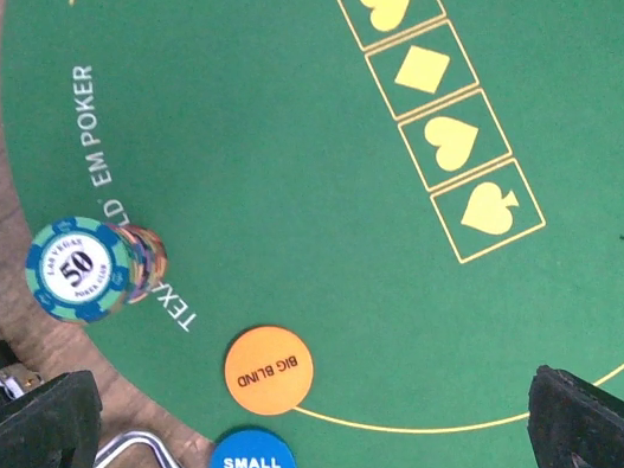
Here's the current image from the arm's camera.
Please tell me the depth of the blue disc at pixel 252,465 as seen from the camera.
approx. 25.6 centimetres
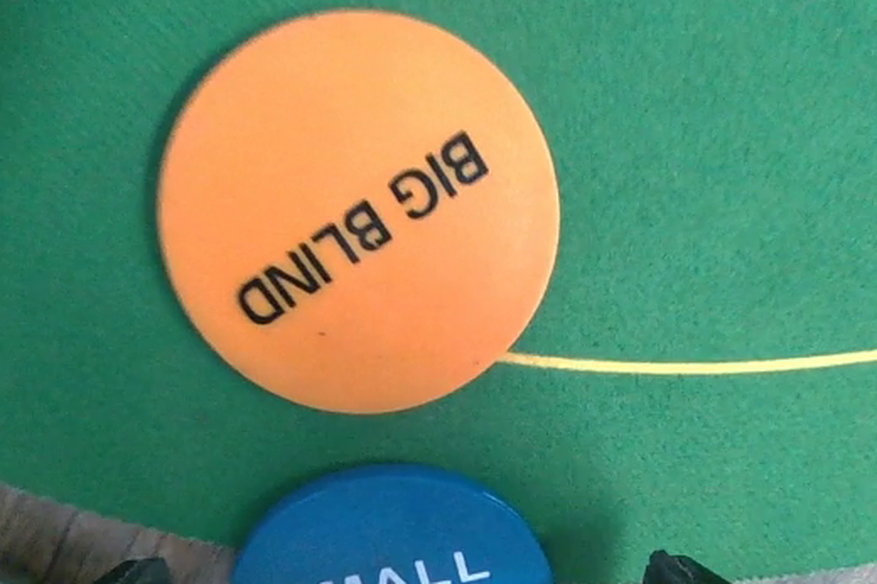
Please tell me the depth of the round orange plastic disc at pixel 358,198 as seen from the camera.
approx. 7.9 centimetres
